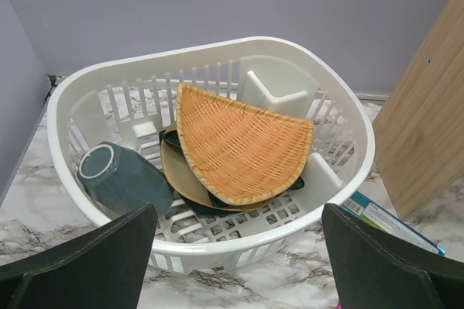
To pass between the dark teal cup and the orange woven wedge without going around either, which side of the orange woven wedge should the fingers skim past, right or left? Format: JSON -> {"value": "left"}
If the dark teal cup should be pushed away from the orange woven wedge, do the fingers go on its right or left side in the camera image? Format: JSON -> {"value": "right"}
